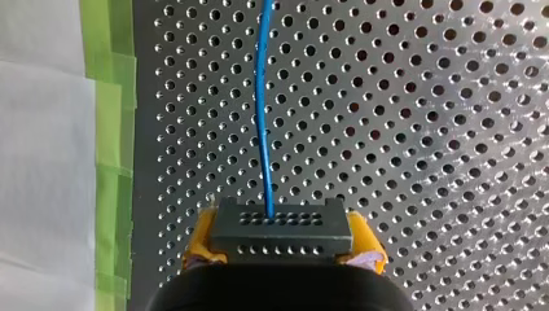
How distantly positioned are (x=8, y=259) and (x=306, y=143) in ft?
1.313

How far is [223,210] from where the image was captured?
12.5 centimetres

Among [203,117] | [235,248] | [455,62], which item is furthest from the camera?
[203,117]

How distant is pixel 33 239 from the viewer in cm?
44.8

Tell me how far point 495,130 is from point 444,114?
0.126 ft

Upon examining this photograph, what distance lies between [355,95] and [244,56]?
0.096 metres

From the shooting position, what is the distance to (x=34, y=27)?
14.00 inches

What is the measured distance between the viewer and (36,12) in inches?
13.78

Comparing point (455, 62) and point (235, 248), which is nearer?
point (235, 248)

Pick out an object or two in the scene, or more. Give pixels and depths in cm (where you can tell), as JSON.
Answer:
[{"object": "black connector", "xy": [281, 230], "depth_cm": 11.4}, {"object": "blue cable", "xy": [263, 117]}]

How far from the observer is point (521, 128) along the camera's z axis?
0.962 feet

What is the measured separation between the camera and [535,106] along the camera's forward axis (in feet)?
0.938

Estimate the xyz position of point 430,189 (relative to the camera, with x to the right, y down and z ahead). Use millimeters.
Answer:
(127, 19, 321)

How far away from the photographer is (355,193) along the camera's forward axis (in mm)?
337

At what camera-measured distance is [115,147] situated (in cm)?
37.5

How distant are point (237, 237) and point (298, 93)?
0.225m

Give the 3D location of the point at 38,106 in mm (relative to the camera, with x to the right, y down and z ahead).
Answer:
(-233, -58, 384)

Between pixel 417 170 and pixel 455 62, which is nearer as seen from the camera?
pixel 455 62
